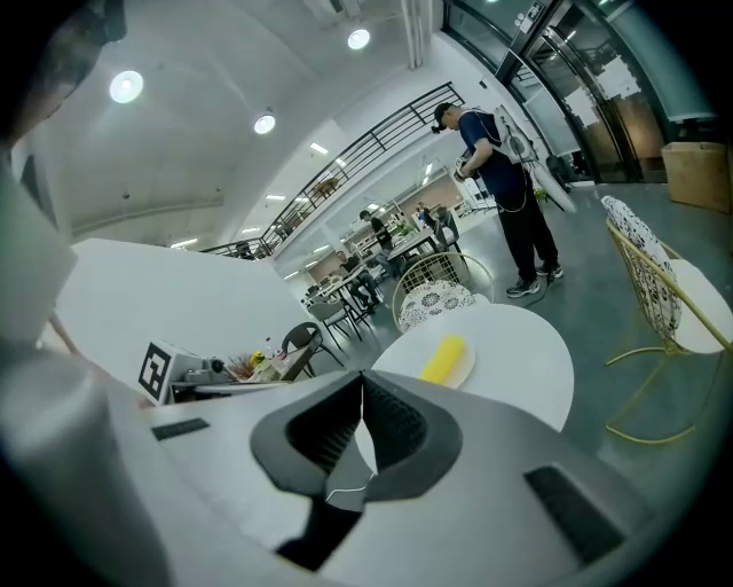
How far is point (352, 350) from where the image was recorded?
86.96 inches

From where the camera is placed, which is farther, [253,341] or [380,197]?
[380,197]

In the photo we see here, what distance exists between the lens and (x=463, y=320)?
1.514 ft

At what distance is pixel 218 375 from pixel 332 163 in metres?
5.448

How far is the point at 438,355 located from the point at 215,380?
1.297ft

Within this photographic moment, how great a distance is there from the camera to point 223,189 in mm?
3645

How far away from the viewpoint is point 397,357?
506 mm

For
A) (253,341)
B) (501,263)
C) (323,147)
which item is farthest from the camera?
(323,147)

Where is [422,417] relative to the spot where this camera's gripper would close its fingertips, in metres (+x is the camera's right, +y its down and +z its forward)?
(0.029, -0.004, -0.051)

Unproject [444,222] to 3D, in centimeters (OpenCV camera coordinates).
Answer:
(111.0, -92.8, 219.7)

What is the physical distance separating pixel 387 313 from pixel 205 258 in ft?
11.225

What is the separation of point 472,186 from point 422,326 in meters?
5.806

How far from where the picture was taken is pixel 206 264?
8.171ft

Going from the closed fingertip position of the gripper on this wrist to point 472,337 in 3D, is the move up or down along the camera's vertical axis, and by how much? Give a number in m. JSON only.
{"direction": "down", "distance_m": 0.068}

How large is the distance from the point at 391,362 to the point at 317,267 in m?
5.057

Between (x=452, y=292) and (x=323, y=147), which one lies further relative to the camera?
(x=323, y=147)

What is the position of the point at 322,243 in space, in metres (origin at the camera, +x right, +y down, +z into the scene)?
(-1.320, -1.428, 5.183)

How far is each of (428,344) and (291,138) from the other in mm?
5377

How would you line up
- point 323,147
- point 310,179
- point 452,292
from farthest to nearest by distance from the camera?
point 310,179, point 323,147, point 452,292

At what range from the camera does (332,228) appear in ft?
16.397

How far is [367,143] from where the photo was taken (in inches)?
153.18

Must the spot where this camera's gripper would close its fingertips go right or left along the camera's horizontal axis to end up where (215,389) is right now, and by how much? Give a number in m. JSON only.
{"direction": "left", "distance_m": 0.137}

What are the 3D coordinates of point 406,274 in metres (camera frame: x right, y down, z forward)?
(0.254, -0.094, 1.055)

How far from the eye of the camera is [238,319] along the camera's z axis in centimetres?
252.5

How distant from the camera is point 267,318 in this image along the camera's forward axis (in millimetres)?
3054

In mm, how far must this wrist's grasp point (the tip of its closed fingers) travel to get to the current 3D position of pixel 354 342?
2356
